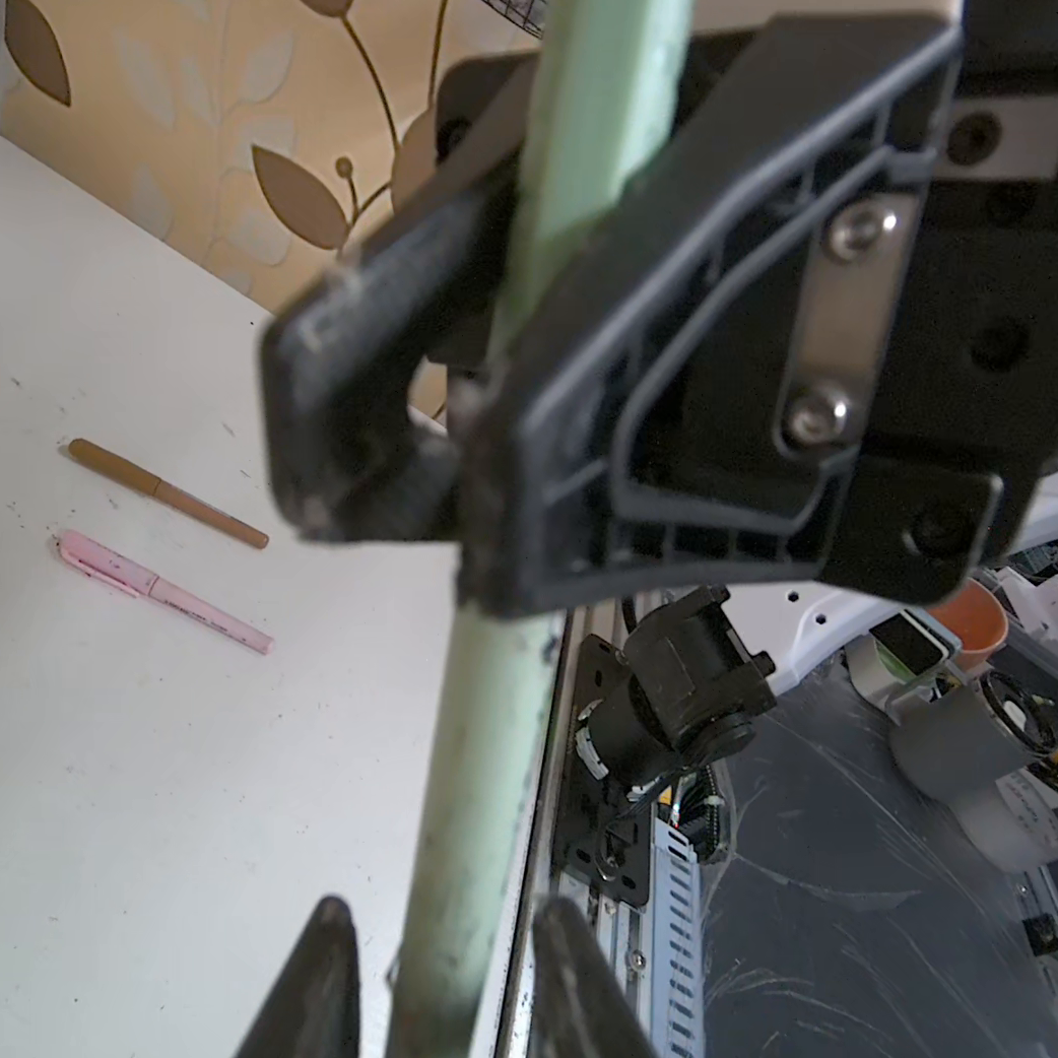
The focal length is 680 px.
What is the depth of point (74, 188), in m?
0.63
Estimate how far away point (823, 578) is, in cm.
10.1
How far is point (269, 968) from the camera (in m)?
0.33
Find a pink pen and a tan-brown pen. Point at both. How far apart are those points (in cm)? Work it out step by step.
Pink pen: pixel (82, 552), depth ≈ 40.6 cm
Tan-brown pen: pixel (82, 451), depth ≈ 44.6 cm
Difference across the image ≈ 6.6 cm
Depth difference = 44.6 - 40.6 = 4.0 cm
Distance = √(difference across the image² + depth difference²) = √(6.6² + 4.0²) = 7.7 cm
